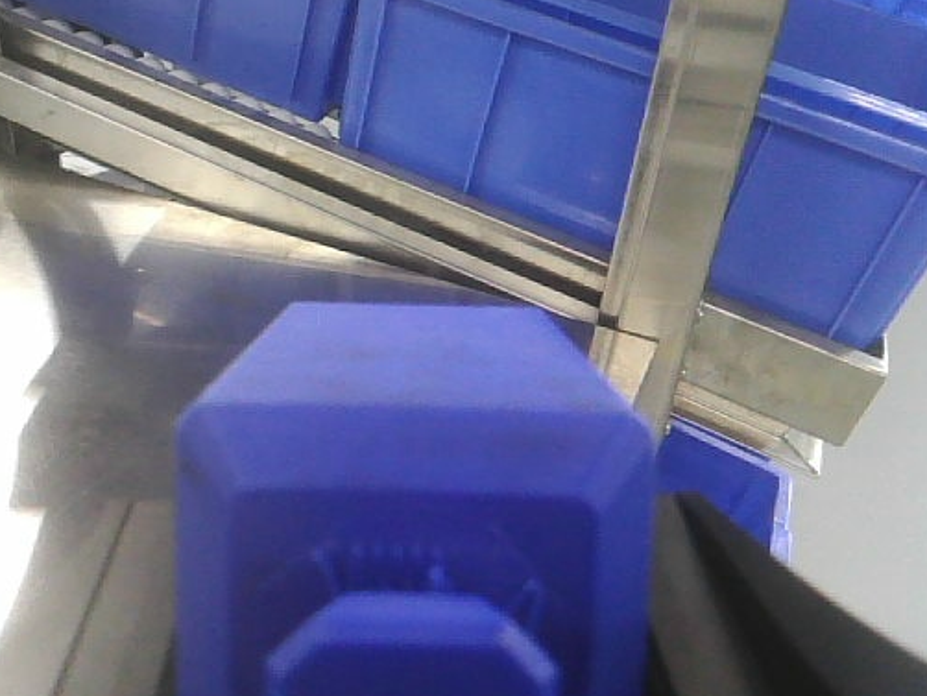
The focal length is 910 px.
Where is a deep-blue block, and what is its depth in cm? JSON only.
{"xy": [397, 451], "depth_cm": 7.9}
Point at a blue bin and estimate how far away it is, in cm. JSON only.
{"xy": [512, 104], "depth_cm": 67.3}
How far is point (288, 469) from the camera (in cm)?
7.7
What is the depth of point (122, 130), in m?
0.749
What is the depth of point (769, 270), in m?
0.643
